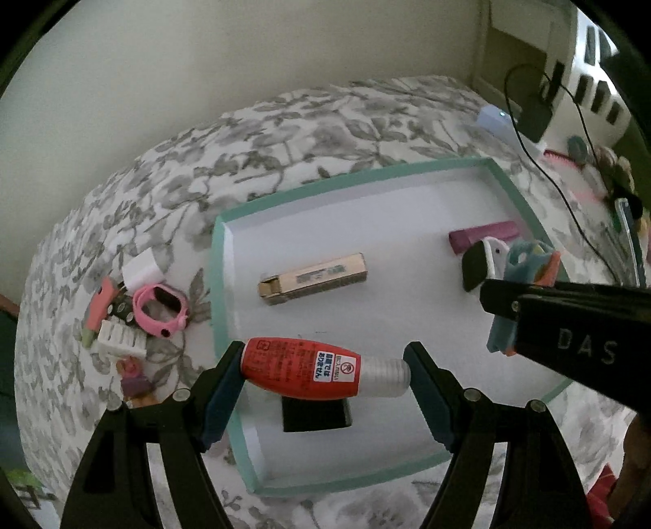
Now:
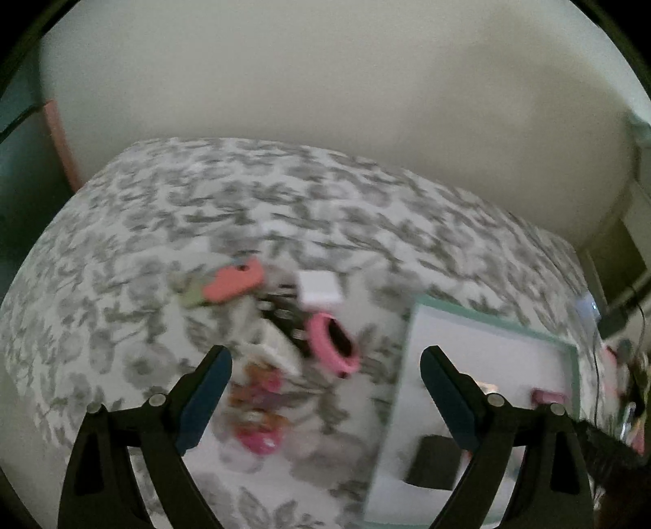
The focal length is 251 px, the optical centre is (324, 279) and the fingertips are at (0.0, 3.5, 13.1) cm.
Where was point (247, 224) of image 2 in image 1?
[102, 254]
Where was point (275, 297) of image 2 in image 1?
[117, 297]
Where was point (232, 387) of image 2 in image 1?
[121, 389]
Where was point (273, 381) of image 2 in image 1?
[130, 369]
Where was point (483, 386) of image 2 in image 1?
[338, 264]
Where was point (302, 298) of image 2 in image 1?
[126, 286]
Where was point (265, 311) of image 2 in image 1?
[111, 314]
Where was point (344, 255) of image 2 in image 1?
[162, 225]
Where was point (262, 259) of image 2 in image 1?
[115, 273]
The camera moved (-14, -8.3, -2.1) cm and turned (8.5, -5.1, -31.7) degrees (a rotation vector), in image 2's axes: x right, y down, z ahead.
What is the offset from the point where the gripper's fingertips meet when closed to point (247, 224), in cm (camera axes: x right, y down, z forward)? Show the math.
Same point in image 1: (102, 254)
Lens distortion: too large to triangulate
Estimated depth ≈ 31.2 cm
Right of the camera ≈ -10.0 cm
Down from the camera ≈ -7.2 cm
Offset = (right, down, depth) − fingertips = (-10.0, -7.2, 31.2) − (0.0, 3.5, 13.1) = (-10.0, -10.7, 18.1) cm
If I closed now, would that point be between the fingertips? no
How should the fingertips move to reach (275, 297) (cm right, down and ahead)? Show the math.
Same point in image 1: (117, 297)
Lens distortion: too large to triangulate
Estimated depth ≈ 24.1 cm
Right of the camera = (x − centre x) × depth / focal length = (275 − 324) × 24.1 / 251 = -4.7 cm
Down from the camera = (y − centre y) × depth / focal length = (297 − 279) × 24.1 / 251 = 1.7 cm
Offset = (right, down, depth) − fingertips = (-4.7, 1.7, 24.1) − (0.0, 3.5, 13.1) = (-4.7, -1.8, 11.0) cm
If I closed now, would that point be between the fingertips? no
